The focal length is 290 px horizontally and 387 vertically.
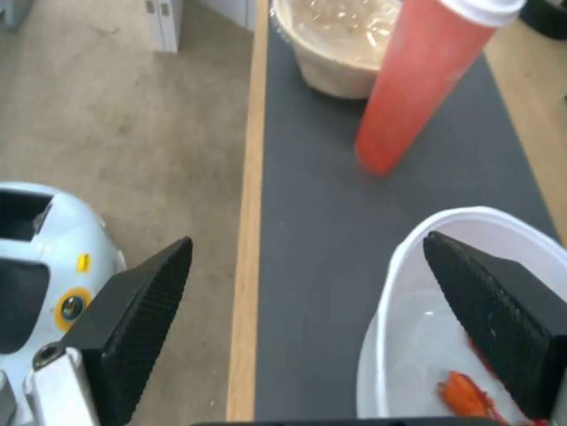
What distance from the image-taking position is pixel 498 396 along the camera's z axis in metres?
0.288

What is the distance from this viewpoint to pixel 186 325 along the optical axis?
40.35 inches

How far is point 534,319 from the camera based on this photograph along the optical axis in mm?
73

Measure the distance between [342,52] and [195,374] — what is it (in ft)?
2.956

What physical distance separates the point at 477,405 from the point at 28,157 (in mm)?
1547

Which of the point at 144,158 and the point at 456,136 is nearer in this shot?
the point at 456,136

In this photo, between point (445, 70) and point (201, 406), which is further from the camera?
point (201, 406)

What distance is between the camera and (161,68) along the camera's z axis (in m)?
1.419

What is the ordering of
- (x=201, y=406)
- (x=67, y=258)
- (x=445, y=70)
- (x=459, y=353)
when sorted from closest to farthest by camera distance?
(x=445, y=70) → (x=459, y=353) → (x=67, y=258) → (x=201, y=406)

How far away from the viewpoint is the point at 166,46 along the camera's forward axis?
1.448 meters

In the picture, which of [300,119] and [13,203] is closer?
[300,119]

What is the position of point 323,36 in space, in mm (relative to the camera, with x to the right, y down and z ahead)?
(56, -193, 415)

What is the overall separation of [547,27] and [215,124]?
3.778 ft

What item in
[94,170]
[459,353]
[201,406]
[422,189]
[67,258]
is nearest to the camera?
[459,353]

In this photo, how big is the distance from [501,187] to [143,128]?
4.321 feet

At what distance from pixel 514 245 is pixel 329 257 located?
0.172 meters

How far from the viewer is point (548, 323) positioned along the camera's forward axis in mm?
72

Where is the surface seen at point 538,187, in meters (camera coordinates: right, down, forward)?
(0.368, -0.029, 0.414)

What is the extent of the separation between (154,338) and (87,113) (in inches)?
58.93

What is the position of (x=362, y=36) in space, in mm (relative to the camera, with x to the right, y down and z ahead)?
(113, -194, 419)

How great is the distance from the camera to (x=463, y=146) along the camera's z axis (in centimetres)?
41.5

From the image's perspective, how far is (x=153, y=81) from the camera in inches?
54.59

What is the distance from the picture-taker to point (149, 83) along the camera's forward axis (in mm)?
1379
